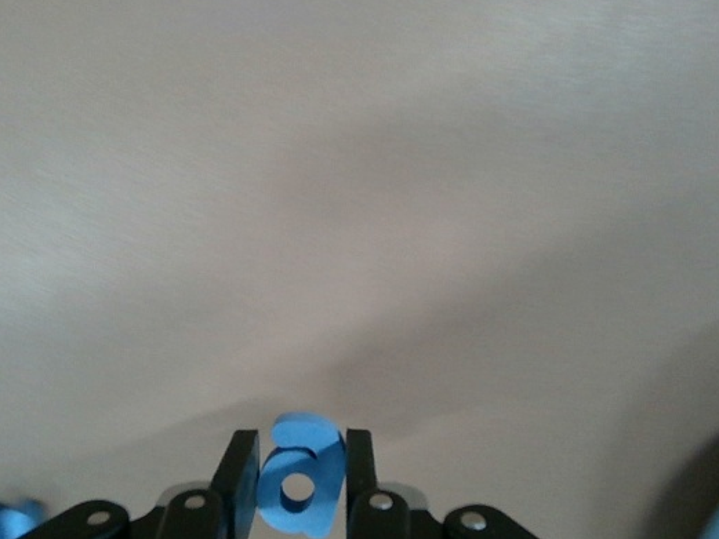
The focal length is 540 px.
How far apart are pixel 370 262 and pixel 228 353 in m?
0.062

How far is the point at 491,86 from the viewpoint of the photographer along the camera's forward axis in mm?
187

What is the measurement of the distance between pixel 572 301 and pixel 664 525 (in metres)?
0.102

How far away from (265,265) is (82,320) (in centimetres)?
7.0

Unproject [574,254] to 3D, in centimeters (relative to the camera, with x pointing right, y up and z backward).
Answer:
(7.8, 0.6, -19.9)

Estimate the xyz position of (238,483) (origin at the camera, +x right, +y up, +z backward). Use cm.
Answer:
(-3.0, -5.4, -13.2)

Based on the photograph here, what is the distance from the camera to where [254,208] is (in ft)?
0.616

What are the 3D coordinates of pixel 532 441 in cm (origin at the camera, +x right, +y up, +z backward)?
(6.6, -6.7, -20.8)

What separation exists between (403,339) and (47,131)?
0.146m

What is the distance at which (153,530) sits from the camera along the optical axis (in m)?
0.116

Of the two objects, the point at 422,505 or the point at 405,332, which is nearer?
the point at 422,505

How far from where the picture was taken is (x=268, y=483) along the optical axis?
0.485 feet

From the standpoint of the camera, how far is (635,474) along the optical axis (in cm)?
21.3

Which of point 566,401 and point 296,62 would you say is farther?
point 566,401

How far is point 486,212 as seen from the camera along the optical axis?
194 millimetres

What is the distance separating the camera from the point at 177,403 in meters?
0.196

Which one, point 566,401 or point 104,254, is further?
point 566,401

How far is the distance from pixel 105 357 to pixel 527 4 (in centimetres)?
19.4

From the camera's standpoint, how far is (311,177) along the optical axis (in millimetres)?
188

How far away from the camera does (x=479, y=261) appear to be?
19.6cm

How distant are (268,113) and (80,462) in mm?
148
